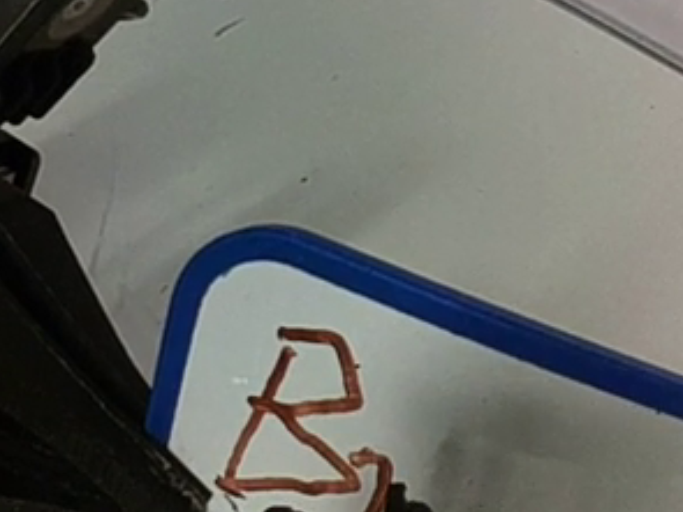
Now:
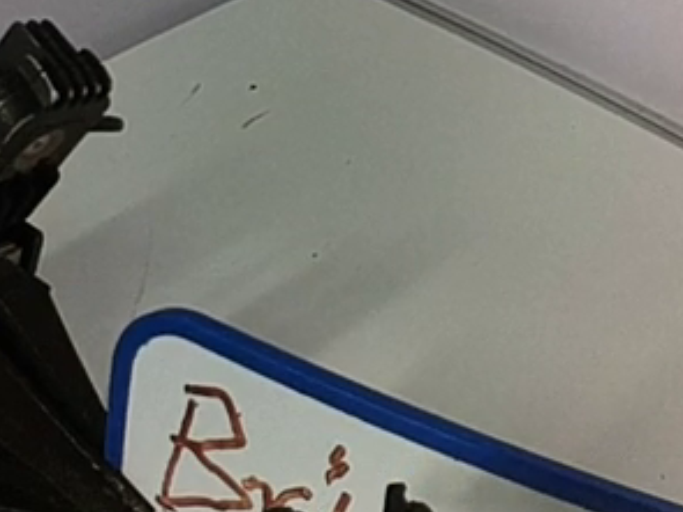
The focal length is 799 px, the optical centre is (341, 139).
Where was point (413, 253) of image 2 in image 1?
[412, 179]
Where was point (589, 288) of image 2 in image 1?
[605, 222]
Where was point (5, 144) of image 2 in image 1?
moved
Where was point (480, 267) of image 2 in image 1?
[487, 196]
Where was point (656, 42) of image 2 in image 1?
out of view
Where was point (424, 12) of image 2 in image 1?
out of view
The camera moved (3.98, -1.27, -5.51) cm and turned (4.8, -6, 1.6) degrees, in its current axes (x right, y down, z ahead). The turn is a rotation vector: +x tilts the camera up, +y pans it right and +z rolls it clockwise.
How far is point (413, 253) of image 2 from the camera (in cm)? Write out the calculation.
In image 1: (412, 179)
Lens distortion: small
With the camera's turn undone = (412, 179) rotated by (-4.8, 6, -1.6) degrees = (500, 244)
Disparity in x = 500 - 413 = 87 px
Pixels from centre = 500 - 341 = 159 px
Depth = (focal length * move right - pixels from centre * move ahead) / disparity = (799 * 3.98 - 159 * (-5.51)) / 87 = (3180.02 - (-876.09)) / 87 = 4056.11 / 87 = 46.6 cm
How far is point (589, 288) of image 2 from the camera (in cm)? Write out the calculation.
In image 1: (605, 222)
Lens distortion: too large to triangulate
Depth by eye: about 43.6 cm
